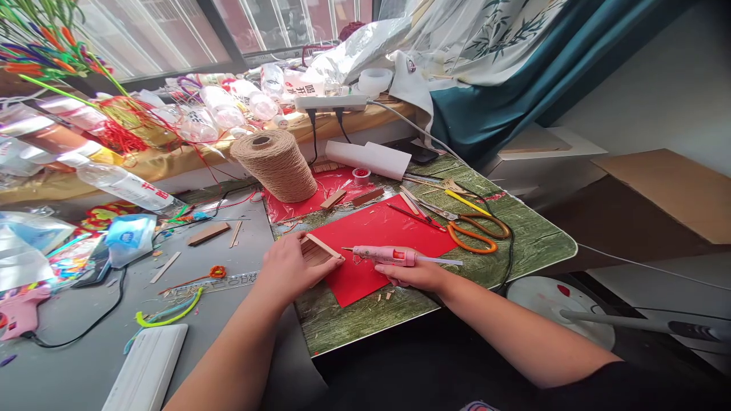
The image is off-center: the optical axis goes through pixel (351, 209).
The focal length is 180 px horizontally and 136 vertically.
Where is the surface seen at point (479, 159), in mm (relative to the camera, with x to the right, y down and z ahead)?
(453, -235, 640)

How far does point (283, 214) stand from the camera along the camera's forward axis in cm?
46.6

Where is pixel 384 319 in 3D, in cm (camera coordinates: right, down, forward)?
(5.6, 25.3, 31.3)

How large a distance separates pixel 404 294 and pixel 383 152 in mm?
422

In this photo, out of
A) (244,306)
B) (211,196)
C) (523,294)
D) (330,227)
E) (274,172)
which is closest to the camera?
(244,306)

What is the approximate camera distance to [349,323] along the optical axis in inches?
12.32

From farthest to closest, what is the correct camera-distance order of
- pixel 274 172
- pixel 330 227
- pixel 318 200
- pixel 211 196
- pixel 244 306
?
pixel 211 196
pixel 318 200
pixel 330 227
pixel 274 172
pixel 244 306

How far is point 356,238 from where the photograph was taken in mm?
410

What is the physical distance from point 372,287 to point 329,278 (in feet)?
0.29

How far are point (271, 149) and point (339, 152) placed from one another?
20.2 cm

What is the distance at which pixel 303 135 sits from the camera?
18.07 inches

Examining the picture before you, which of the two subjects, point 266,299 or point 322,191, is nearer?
point 266,299

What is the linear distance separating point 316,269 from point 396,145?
55.0 cm

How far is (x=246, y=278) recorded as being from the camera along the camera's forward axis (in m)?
0.37

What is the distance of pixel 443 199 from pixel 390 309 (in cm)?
34.7

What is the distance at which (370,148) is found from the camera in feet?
1.53

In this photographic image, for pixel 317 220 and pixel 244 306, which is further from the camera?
pixel 317 220

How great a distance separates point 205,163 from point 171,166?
0.228 ft

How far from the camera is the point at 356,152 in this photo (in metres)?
0.47

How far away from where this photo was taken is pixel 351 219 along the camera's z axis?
17.38 inches

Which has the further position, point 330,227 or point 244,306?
point 330,227

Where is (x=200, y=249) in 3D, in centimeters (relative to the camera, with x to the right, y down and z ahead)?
(-36.1, 12.5, 43.2)

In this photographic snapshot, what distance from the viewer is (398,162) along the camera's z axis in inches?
18.05
